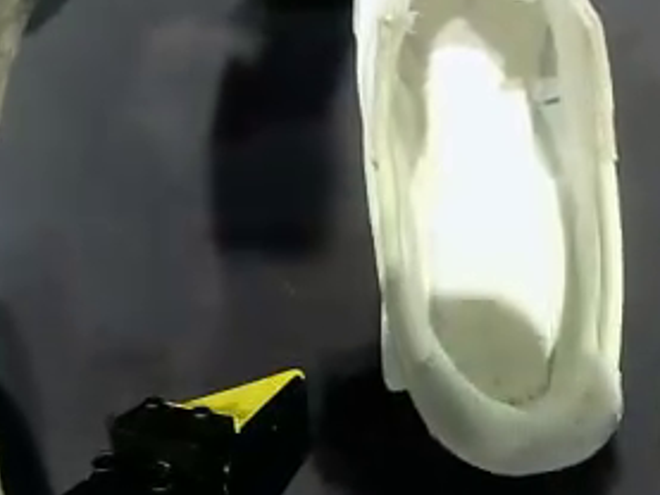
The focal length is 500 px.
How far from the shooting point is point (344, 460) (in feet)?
0.721

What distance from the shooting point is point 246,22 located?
264mm

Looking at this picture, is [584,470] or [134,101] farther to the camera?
[134,101]

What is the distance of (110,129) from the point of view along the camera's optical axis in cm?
27.9

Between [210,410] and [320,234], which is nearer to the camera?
[210,410]

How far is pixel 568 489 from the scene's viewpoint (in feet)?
0.627

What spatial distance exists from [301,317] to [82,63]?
229mm

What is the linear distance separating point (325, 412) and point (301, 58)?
6.90 inches

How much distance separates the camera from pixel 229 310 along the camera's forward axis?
24.3 cm

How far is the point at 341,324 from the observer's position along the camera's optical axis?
0.227m

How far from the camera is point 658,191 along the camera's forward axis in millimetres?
194

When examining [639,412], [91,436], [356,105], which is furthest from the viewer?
[91,436]

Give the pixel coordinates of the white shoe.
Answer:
(482,141)

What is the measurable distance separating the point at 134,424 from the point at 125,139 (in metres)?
0.221

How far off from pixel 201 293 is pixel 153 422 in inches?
6.23

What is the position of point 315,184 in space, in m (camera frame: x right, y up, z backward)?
(-0.007, 0.030, -0.239)

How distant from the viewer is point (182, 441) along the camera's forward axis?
0.281 ft

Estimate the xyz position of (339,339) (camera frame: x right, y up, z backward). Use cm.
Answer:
(0.3, -4.1, -22.6)
